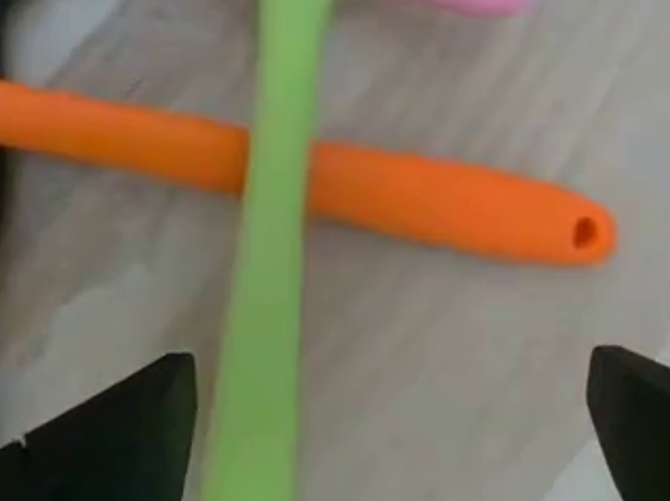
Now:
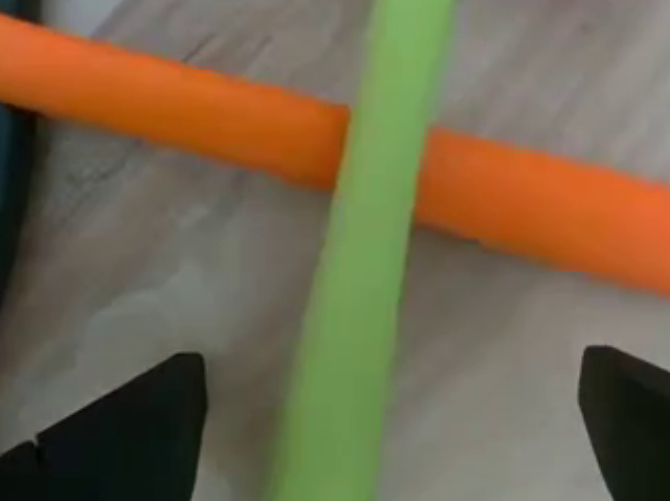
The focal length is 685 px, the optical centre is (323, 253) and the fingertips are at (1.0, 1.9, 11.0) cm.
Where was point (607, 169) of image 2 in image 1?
[469, 164]
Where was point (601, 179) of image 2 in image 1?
[465, 173]
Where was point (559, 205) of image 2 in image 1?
[427, 194]
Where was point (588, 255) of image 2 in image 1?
[460, 235]
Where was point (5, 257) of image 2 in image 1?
out of view
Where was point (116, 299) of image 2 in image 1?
[77, 296]
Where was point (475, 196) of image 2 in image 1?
[359, 192]
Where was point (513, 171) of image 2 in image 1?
[391, 171]
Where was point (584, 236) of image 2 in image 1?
[450, 218]
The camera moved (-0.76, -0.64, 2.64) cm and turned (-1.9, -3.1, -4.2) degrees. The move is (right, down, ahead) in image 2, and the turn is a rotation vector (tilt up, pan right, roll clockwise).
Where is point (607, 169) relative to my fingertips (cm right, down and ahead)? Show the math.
In image 1: (469, 164)
Lens distortion: small
With the camera's turn undone = (469, 164) rotated by (1.9, 3.1, 4.2) degrees = (516, 152)
Disparity in x = 516 - 607 = -91 px
Pixels from centre = 516 - 323 = 193 px
Depth = (focal length * move right - pixels from centre * move ahead) / disparity = (685 * (-0.76) - 193 * 2.64) / (-91) = (-520.6 - 509.52) / (-91) = -1030.12 / (-91) = 11.3 cm
Right of the camera = (x - centre x) * depth / focal length = (607 - 323) * 11.3 / 685 = 4.7 cm
Down from the camera = (y - centre y) * depth / focal length = (169 - 253) * 11.3 / 685 = -1.4 cm
Offset = (right, down, depth) - fingertips = (4.7, -1.4, 11.3) - (1.0, 1.9, 11.0) = (3.7, -3.3, 0.3) cm
Between the fingers? no
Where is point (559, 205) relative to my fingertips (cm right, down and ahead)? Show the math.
In image 1: (427, 194)
Lens distortion: small
With the camera's turn undone = (427, 194) rotated by (1.9, 3.1, 4.2) degrees = (471, 180)
Disparity in x = 471 - 559 = -88 px
Pixels from centre = 471 - 323 = 148 px
Depth = (focal length * move right - pixels from centre * move ahead) / disparity = (685 * (-0.76) - 148 * 2.64) / (-88) = (-520.6 - 390.72) / (-88) = -911.32 / (-88) = 10.4 cm
Right of the camera = (x - centre x) * depth / focal length = (559 - 323) * 10.4 / 685 = 3.6 cm
Down from the camera = (y - centre y) * depth / focal length = (205 - 253) * 10.4 / 685 = -0.7 cm
Offset = (right, down, depth) - fingertips = (3.6, -0.7, 10.4) - (1.0, 1.9, 11.0) = (2.6, -2.6, -0.6) cm
Between the fingers? no
